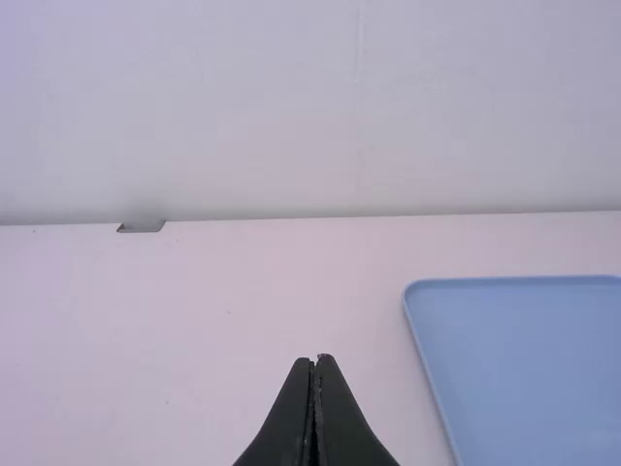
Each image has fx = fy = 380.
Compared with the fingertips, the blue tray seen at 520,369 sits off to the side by 183 mm to the right.
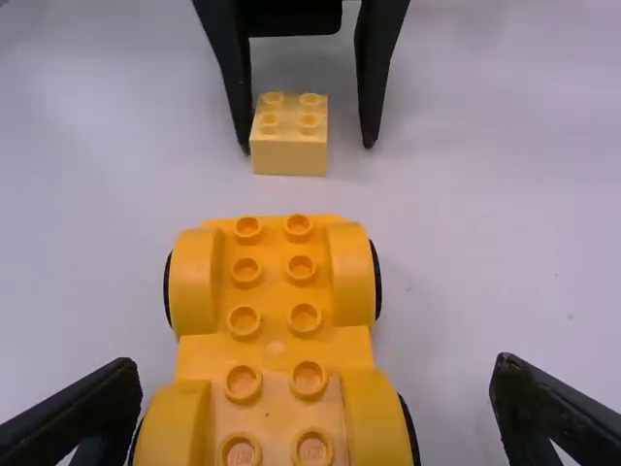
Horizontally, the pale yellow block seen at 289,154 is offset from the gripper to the left.
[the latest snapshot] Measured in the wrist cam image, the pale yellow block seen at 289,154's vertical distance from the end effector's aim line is 33 mm up.
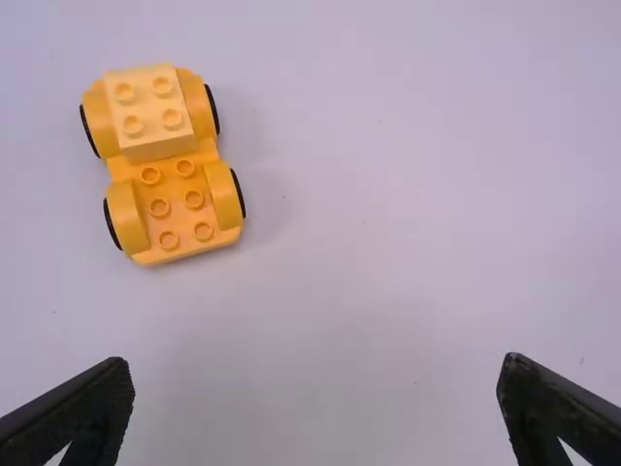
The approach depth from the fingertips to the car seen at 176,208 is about 94 mm.
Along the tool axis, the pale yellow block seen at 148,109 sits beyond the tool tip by 103 mm.
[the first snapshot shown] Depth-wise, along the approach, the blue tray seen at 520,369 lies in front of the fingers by 179 mm.
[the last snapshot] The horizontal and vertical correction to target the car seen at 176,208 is 64 mm to the left and 8 mm up.
